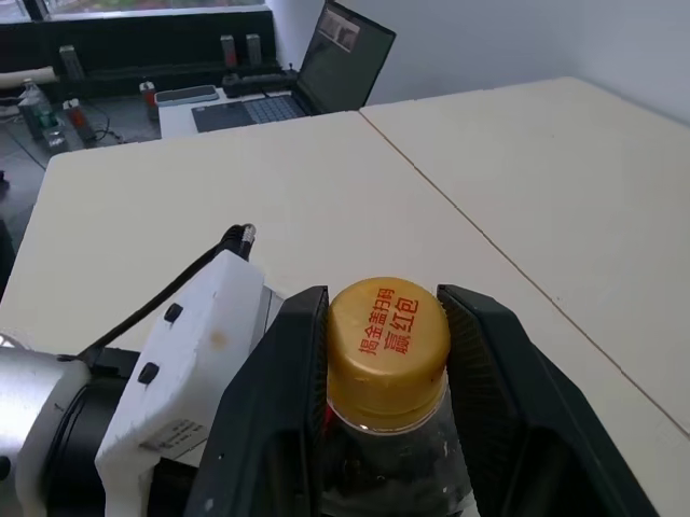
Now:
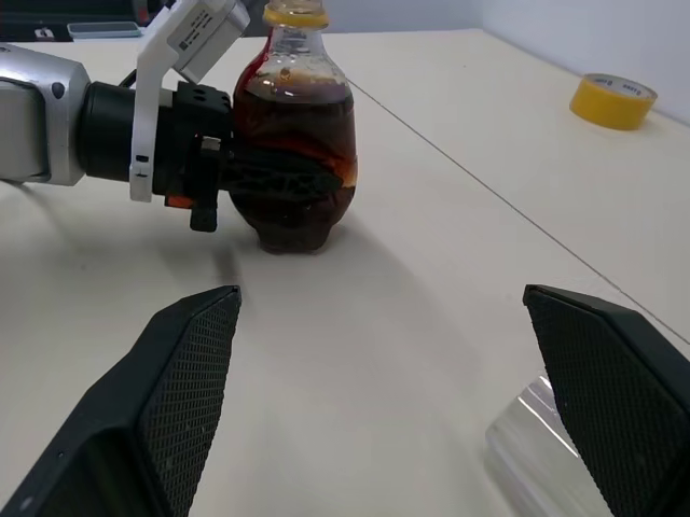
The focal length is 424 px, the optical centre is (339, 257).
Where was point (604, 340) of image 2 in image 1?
on the gripper
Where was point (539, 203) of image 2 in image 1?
[669, 345]
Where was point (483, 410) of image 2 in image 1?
out of view
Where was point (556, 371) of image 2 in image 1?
on the gripper
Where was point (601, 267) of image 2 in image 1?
out of view
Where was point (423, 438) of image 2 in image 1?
out of view
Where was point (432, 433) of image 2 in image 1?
out of view
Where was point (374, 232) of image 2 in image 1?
hidden
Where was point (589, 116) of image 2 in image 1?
out of view
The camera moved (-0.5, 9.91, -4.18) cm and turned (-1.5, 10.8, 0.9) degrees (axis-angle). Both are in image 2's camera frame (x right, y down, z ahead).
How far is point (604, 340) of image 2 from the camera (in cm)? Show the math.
Same point in image 1: it moves with the camera, so can't triangulate
Estimated depth ≈ 7.3 cm
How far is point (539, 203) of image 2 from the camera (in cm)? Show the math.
Same point in image 1: (669, 345)
Lens distortion: small
With the camera's turn undone = (669, 345) rotated by (1.5, -10.8, -0.9) degrees = (556, 320)
Disparity in y = 320 - 203 = 117 px
Pixels from centre = 320 - 257 = 63 px
Depth = (focal length * move down - pixels from centre * move ahead) / disparity = (424 * 9.91 - 63 * (-4.18)) / 117 = (4201.84 - (-263.34)) / 117 = 4465.18 / 117 = 38.2 cm
